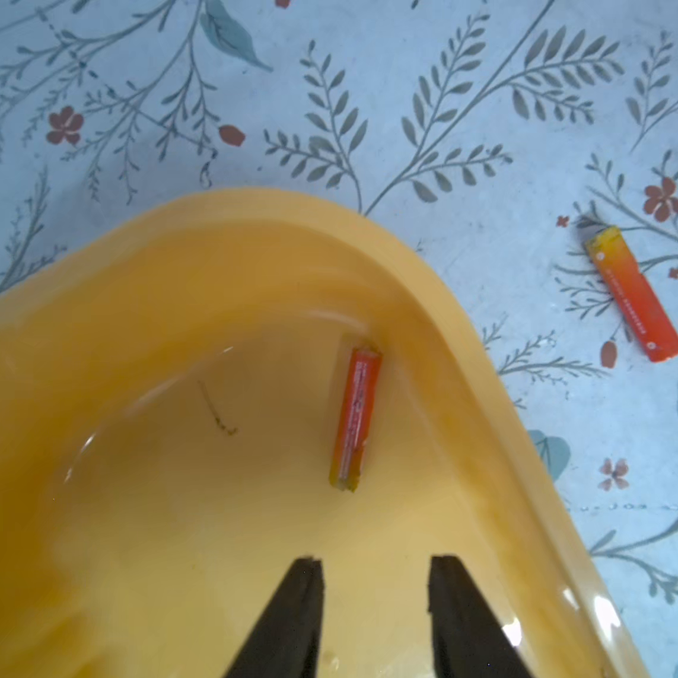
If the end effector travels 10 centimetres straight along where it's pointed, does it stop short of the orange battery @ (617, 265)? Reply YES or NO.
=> NO
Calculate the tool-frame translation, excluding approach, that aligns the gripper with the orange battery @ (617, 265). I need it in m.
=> right 0.074, then up 0.053
